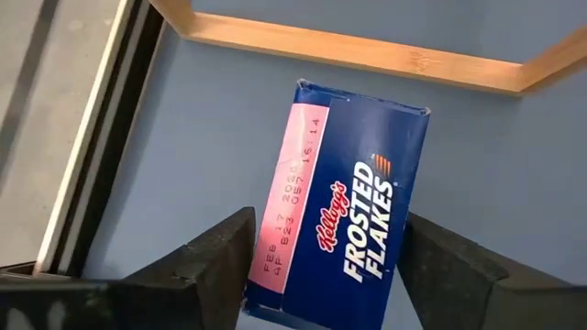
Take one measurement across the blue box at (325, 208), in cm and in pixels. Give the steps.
Real span ≈ 4.0 cm
Edges: (268, 195), (404, 228)
Apparent span = √((404 - 268)² + (228 - 195)²) = 140 px
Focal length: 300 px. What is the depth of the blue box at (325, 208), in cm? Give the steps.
Depth = focal length · real span / apparent span = 300 · 4.0 / 140 = 8.6 cm
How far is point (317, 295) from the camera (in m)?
0.083
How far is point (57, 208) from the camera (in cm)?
21.6
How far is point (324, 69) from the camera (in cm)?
22.0
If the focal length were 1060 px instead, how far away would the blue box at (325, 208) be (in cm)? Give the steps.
Depth = focal length · real span / apparent span = 1060 · 4.0 / 140 = 30.3 cm
